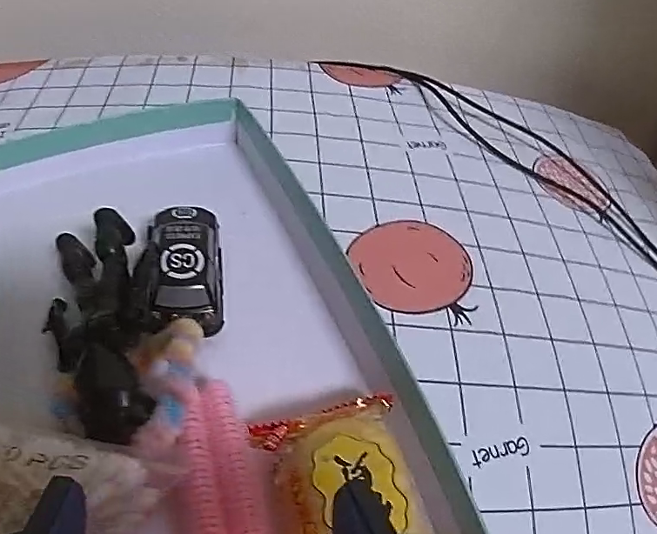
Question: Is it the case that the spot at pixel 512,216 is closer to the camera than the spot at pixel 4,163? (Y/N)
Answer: N

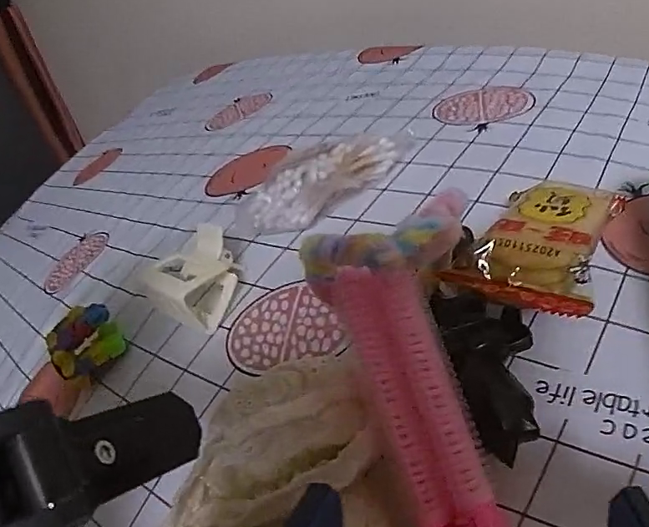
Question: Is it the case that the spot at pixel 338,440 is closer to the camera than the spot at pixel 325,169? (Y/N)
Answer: Y

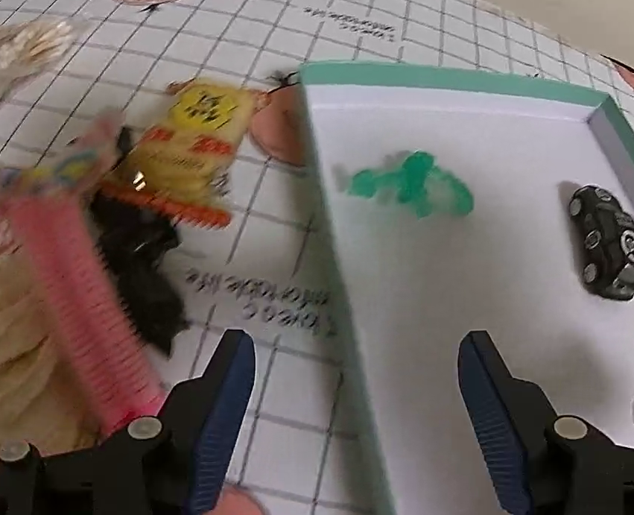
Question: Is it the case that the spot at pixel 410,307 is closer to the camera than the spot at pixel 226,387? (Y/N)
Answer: N

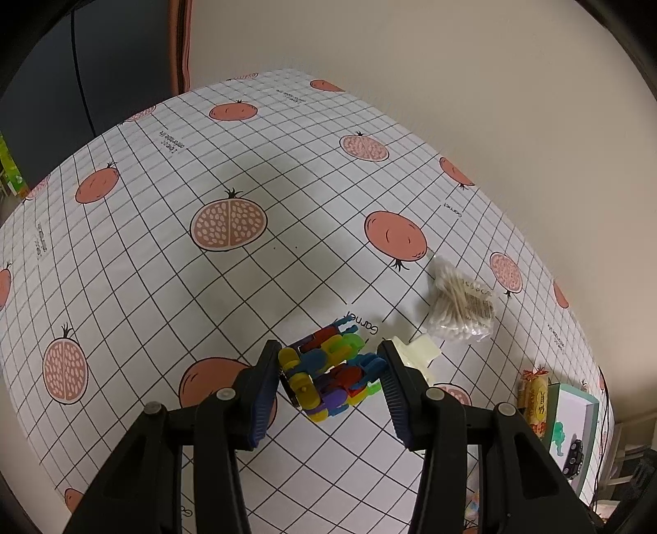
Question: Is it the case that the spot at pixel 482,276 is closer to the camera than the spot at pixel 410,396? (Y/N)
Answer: N

